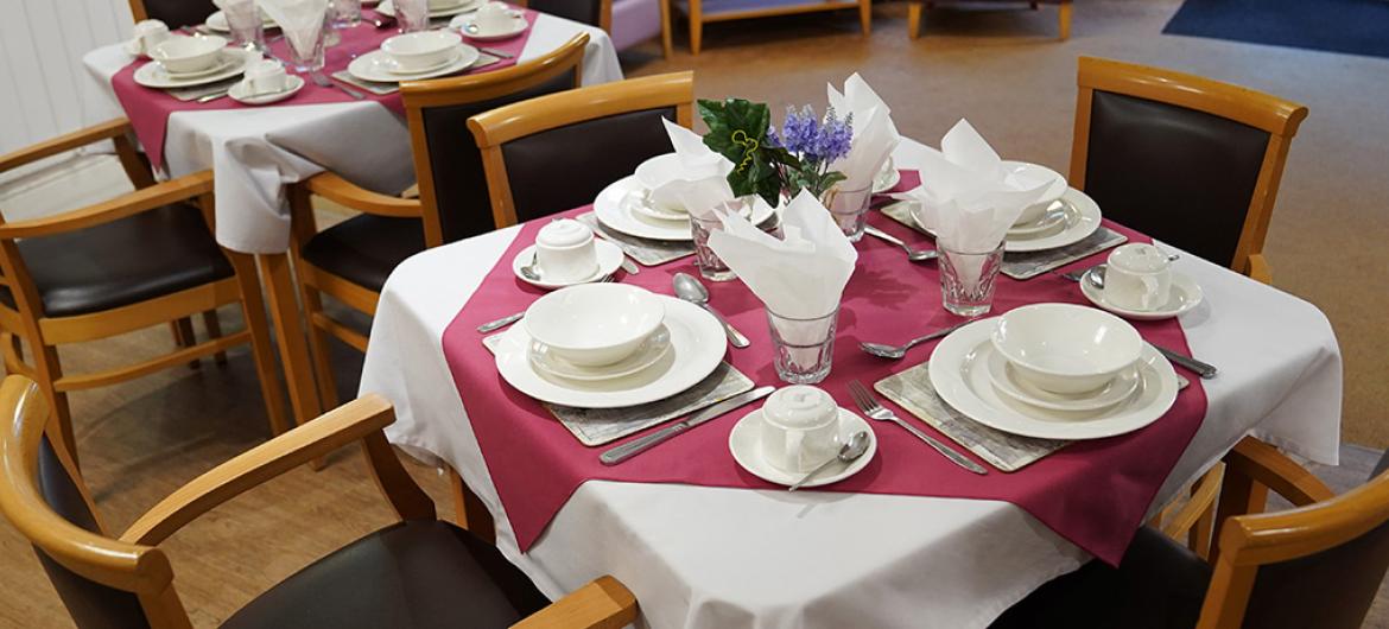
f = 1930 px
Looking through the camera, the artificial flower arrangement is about 2.30 meters away.
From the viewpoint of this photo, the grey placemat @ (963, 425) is 2.09 meters away.
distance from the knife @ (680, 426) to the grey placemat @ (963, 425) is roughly 0.31 meters
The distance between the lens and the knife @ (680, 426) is 2.11 meters.
